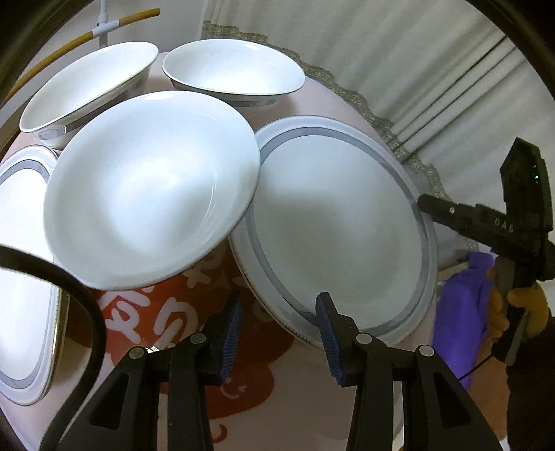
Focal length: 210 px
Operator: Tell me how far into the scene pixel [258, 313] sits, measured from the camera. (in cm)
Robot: 14.2 cm, roughly.
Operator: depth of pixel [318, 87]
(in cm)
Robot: Somewhere near 25.8 cm.
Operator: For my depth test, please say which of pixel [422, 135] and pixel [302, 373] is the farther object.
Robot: Pixel [422, 135], it's more distant.
